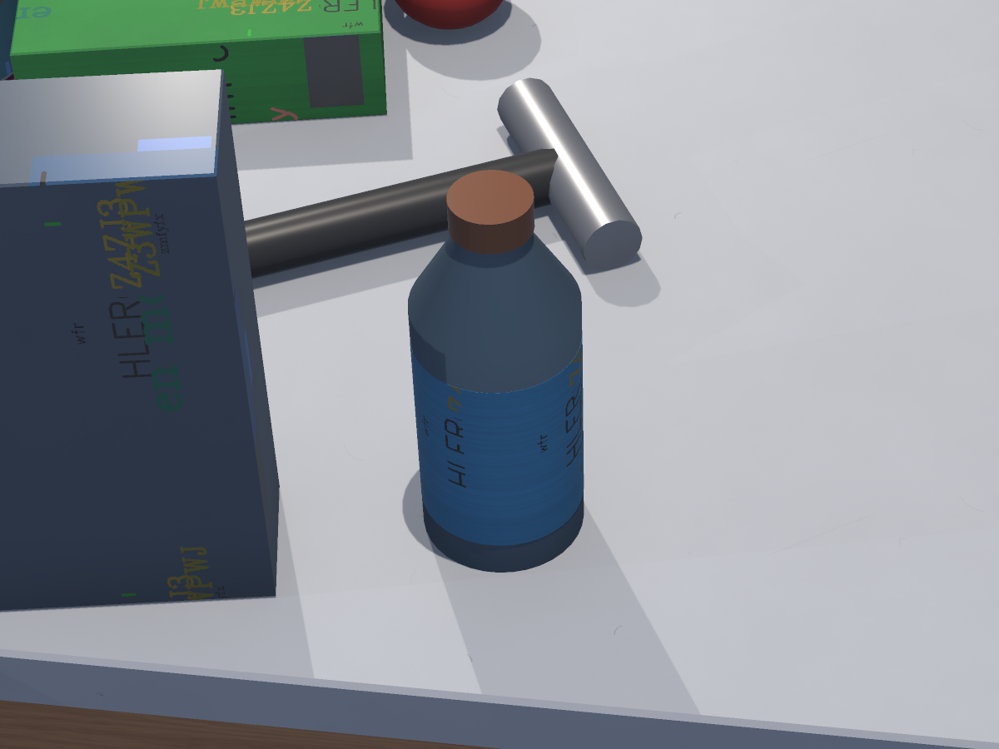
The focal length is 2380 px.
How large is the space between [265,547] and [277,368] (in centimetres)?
13.0

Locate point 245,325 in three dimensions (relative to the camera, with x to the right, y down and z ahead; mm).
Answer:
(-88, -17, 827)

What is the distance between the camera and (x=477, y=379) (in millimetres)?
832

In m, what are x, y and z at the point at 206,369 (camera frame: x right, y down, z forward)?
(-0.100, -0.002, 0.813)

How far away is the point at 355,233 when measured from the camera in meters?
1.021

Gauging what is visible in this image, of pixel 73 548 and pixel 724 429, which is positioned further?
pixel 724 429

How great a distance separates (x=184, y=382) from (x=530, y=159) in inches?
10.78

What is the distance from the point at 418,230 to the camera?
103.2cm

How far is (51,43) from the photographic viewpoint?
1.080 meters

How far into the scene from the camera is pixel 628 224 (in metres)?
1.012

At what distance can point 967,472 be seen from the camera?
3.052 feet

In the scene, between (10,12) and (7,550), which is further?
(10,12)

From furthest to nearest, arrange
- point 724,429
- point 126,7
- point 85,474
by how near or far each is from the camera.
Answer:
point 126,7 → point 724,429 → point 85,474

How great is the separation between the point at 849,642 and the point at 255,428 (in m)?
0.229

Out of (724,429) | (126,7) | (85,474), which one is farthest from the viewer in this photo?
(126,7)

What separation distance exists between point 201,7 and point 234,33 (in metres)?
0.027

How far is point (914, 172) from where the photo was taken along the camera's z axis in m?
1.068

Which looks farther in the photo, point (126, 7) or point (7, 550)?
point (126, 7)

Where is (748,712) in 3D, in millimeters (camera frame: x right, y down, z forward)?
(88, 120, 846)

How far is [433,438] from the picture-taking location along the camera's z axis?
86.7 cm

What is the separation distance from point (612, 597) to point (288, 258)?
0.227 m

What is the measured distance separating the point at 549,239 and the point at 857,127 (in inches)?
6.33

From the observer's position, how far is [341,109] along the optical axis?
1107 millimetres
